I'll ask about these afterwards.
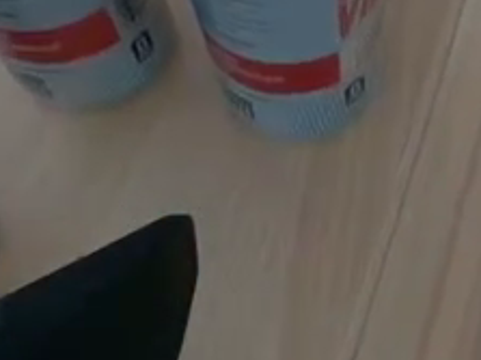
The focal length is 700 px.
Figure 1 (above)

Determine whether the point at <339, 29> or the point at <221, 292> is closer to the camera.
point at <339, 29>
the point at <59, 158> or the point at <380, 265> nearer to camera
point at <380, 265>
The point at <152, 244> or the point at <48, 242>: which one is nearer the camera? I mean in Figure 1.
point at <152, 244>
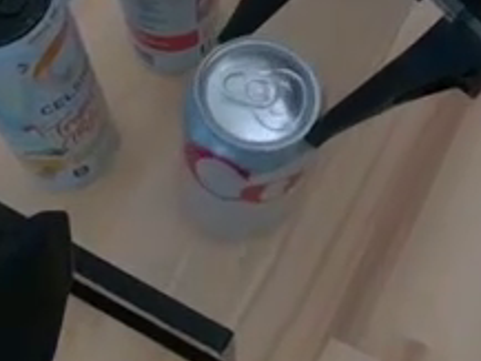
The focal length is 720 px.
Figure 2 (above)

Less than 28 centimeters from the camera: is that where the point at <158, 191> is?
No
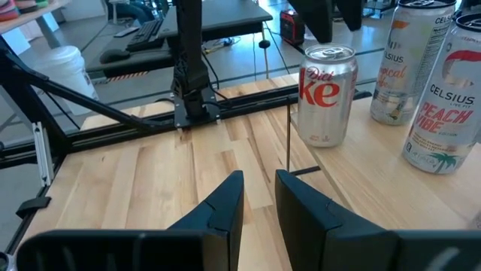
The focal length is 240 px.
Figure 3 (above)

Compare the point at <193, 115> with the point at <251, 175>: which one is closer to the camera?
point at <251, 175>
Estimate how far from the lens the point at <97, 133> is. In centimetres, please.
67.9
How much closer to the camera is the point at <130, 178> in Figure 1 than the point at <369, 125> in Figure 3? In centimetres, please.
11.9
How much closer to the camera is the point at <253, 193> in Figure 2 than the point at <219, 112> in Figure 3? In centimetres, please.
35.2
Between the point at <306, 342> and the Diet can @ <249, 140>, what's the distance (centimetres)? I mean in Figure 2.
28.1
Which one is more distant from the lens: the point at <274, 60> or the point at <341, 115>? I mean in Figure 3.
point at <274, 60>
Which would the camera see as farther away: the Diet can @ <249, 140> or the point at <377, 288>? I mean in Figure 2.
point at <377, 288>
